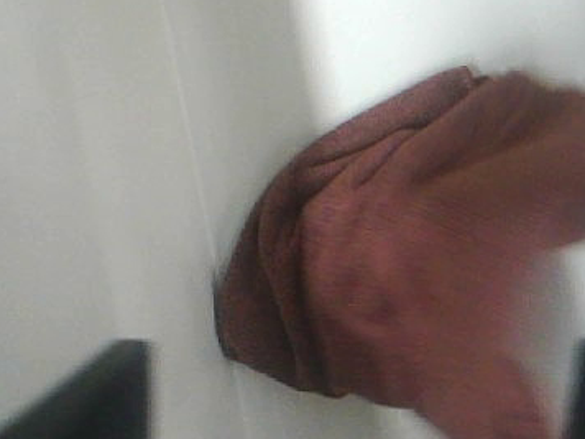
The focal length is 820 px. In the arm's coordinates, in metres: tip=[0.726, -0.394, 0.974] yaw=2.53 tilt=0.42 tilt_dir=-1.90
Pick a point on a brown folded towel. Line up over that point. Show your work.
Brown folded towel: pixel (395, 267)
Going straight down, the gripper lands at: (413, 289)
Error right in the picture: about -0.008 m
Error up in the picture: about 0.009 m
Picture right, in the arm's axes = (cos(yaw), sin(yaw)) = (cos(2.53), sin(2.53)) = (-0.819, 0.574)
Picture up, in the arm's axes = (-sin(yaw), cos(yaw)) = (-0.574, -0.819)
Move = error right * picture right + error up * picture up = -0.008 * (-0.819, 0.574) + 0.009 * (-0.574, -0.819) = (0.001, -0.012) m
Goal = tip + move = (0.726, -0.394) + (0.001, -0.012) = (0.727, -0.406) m
Distance to move = sqrt(0.001^2 + (-0.012)^2) = 0.012 m
Lined up before moving (within 0.02 m)? 0.012 < 0.02, so yes
